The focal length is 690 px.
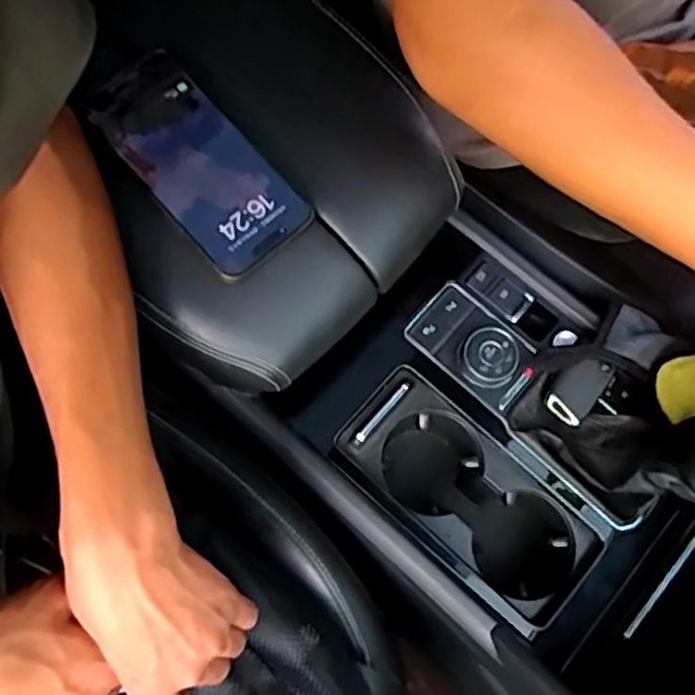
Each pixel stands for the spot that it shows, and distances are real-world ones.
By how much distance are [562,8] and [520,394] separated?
11.07 inches

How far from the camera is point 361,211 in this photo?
1.568 feet

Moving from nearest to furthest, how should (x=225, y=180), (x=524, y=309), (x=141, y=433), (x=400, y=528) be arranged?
(x=141, y=433), (x=225, y=180), (x=400, y=528), (x=524, y=309)

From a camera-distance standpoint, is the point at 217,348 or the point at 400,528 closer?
the point at 217,348

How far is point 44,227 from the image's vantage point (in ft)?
1.250

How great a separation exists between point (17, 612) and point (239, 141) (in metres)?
0.314

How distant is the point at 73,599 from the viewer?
1.254 ft

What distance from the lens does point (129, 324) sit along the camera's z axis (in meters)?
0.404

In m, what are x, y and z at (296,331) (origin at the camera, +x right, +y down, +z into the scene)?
(-0.034, -0.011, 0.462)

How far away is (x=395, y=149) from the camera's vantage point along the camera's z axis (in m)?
0.501

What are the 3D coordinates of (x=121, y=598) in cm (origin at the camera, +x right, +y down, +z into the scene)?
(-12.3, 13.7, 37.5)

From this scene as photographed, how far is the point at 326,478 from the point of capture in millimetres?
531

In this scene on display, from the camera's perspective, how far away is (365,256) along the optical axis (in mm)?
484

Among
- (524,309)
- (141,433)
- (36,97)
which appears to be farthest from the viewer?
(524,309)

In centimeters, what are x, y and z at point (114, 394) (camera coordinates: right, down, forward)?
(-13.1, 2.6, 38.8)

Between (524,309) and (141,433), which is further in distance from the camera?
(524,309)

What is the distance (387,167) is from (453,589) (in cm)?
31.5

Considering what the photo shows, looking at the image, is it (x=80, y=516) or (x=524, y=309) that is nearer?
(x=80, y=516)

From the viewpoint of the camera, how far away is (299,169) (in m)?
0.473

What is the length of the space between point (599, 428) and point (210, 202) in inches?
13.50

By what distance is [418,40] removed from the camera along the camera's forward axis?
40.8 cm

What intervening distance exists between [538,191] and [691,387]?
28.2cm

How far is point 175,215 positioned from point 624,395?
1.239 ft
